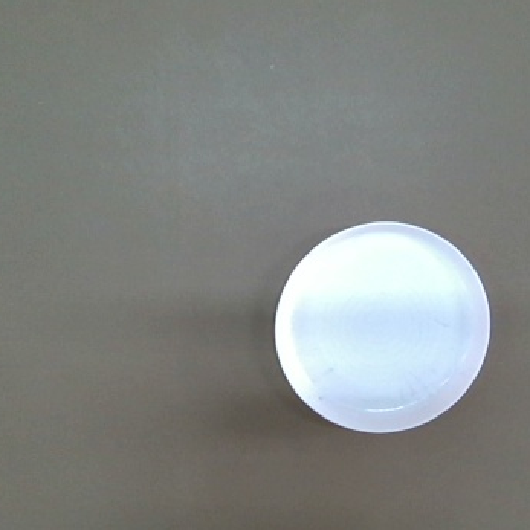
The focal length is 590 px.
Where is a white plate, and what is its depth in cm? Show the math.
Position in the image: (381, 321)
Edges: (275, 327), (489, 327)
Size in the image = 489 - 275 = 214 px
Actual size ≈ 18.5 cm
Distance from the camera = focal length × actual size / size in the image = 590 × 18.5 / 214 = 51.0 cm
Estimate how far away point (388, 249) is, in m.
0.508
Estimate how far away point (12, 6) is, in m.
0.474
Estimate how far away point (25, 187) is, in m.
0.503
